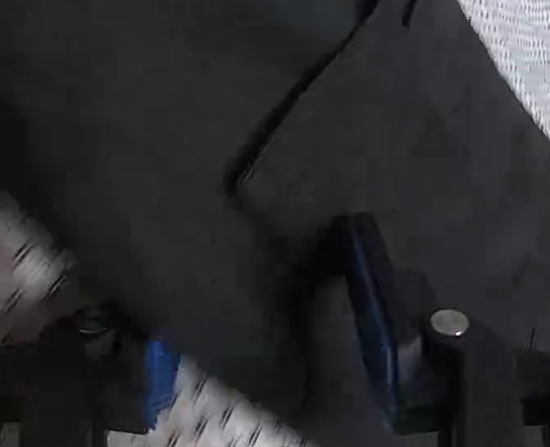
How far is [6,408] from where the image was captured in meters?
0.07

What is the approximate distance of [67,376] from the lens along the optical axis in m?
0.07

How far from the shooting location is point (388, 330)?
90mm

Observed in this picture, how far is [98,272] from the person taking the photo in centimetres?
12.0

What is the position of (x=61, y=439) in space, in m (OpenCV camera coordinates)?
(-0.029, 0.031, 0.062)

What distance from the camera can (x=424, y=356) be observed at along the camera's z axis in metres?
0.09

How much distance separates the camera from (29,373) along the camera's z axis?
0.244 ft

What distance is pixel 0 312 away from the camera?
106 millimetres

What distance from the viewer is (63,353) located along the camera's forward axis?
0.08 metres

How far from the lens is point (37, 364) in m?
0.08
